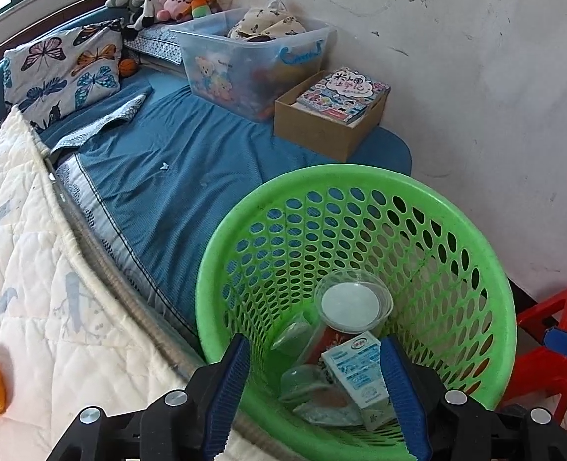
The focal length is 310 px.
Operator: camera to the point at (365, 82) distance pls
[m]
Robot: 0.764
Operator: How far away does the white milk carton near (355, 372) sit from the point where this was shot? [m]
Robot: 0.278
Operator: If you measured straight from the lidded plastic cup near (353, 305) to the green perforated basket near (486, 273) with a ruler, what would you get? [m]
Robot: 0.175
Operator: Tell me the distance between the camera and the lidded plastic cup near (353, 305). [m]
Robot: 0.368
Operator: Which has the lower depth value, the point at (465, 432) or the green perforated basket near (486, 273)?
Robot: point at (465, 432)
